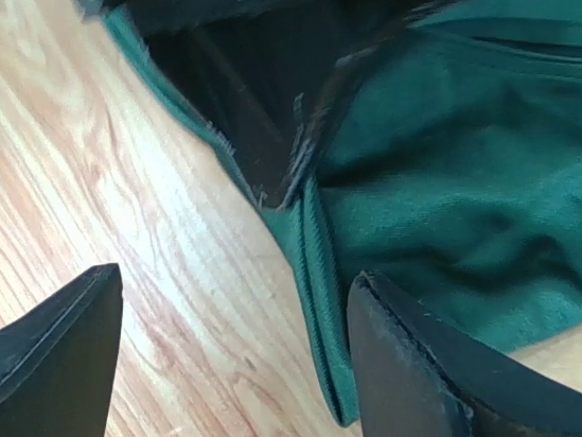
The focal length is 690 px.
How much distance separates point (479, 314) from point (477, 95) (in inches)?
3.01

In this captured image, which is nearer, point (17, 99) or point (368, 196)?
point (368, 196)

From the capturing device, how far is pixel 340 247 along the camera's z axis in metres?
0.240

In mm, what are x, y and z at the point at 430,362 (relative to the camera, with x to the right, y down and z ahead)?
(18, 19, 93)

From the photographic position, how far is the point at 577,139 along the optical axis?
0.795ft

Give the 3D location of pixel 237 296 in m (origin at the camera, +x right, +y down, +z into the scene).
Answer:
(-0.019, 0.028, 0.243)

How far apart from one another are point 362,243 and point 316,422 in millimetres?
63

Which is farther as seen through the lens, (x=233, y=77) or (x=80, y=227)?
(x=80, y=227)

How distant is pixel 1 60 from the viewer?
267mm

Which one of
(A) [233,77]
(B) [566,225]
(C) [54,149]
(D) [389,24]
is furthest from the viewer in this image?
(C) [54,149]

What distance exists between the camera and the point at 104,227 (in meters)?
0.250

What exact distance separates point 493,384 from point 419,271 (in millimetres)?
154

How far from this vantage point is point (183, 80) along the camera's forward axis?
20.1 cm

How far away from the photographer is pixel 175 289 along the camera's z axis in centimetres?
24.4

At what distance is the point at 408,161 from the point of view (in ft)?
0.800

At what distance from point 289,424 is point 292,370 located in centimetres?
1.8

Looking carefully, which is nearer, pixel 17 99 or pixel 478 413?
pixel 478 413

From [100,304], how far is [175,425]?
0.398 ft

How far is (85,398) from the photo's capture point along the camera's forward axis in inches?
4.49

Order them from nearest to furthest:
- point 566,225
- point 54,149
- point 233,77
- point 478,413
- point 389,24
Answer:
point 478,413 → point 389,24 → point 233,77 → point 566,225 → point 54,149

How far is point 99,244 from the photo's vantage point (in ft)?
0.818

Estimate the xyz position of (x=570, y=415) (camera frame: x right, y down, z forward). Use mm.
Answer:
(28, 20, 71)

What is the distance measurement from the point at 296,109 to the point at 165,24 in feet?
0.141
